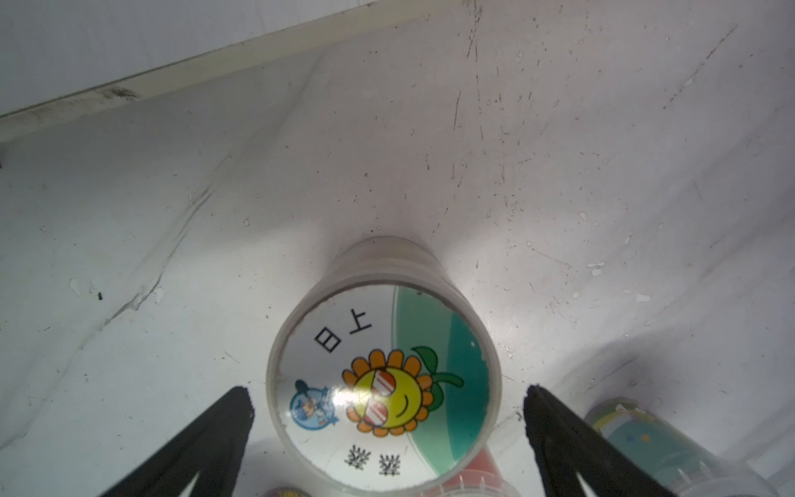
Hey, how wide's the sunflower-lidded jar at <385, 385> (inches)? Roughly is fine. Approx. 3 inches.
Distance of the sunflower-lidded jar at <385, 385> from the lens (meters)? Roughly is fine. Approx. 0.10 meters.
